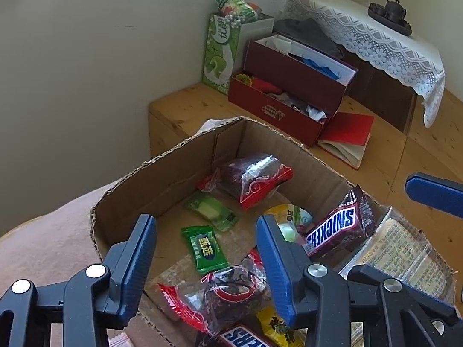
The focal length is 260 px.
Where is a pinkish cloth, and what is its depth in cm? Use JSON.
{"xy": [50, 254], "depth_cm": 18.5}
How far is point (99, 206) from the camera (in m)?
0.161
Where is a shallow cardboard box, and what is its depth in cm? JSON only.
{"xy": [169, 164], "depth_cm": 20.3}
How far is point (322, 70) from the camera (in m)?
0.717
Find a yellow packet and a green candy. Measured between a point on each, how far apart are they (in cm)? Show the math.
Yellow packet: at (280, 333), depth ≈ 14.6 cm
Green candy: at (203, 247), depth ≈ 20.0 cm
Gap across the image ≈ 7.4 cm
Depth gap = 20.0 - 14.6 = 5.4 cm
Straight-line distance = √(gap across the image² + depth gap²) = √(7.4² + 5.4²) = 9.2 cm
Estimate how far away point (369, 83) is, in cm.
111.1
